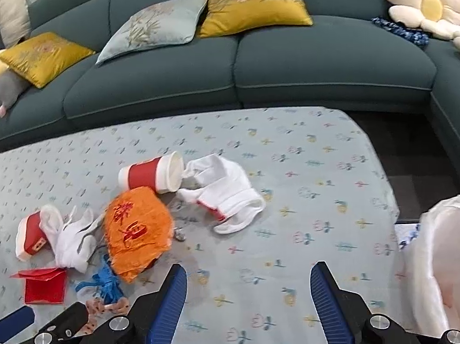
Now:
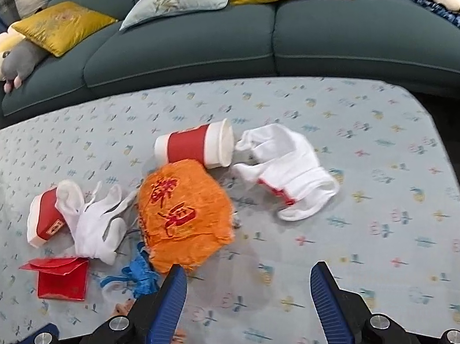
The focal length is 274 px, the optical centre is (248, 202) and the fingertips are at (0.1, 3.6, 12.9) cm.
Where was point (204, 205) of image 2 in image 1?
[153, 222]
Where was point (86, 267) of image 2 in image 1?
[65, 276]
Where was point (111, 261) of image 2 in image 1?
[83, 270]
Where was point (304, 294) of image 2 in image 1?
[236, 292]
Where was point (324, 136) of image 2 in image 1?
[259, 162]
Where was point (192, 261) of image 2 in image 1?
[139, 264]
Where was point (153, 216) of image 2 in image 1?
[115, 232]
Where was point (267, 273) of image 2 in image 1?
[204, 276]
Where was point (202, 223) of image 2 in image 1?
[150, 236]
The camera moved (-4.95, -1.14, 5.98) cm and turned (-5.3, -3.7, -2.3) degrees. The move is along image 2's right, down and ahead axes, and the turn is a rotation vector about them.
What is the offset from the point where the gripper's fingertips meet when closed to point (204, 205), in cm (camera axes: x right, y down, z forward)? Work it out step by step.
In image 1: (153, 222)
Lens distortion: too large to triangulate
Depth by eye ≈ 24.3 cm
Right of the camera = (x − centre x) × depth / focal length = (204 − 248) × 24.3 / 274 = -3.9 cm
Down from the camera = (y − centre y) × depth / focal length = (205 − 202) × 24.3 / 274 = 0.3 cm
Offset = (right, down, depth) − fingertips = (-3.9, 0.3, 24.3) − (0.1, 3.6, 12.9) = (-4.0, -3.3, 11.4) cm
Between the fingers? no
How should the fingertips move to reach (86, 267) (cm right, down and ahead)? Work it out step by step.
In image 1: (65, 276)
Lens distortion: too large to triangulate
Depth by eye ≈ 26.4 cm
Right of the camera ≈ -18.2 cm
Down from the camera ≈ 7.3 cm
Offset = (right, down, depth) − fingertips = (-18.2, 7.3, 26.4) − (0.1, 3.6, 12.9) = (-18.3, 3.7, 13.5) cm
Between the fingers? no
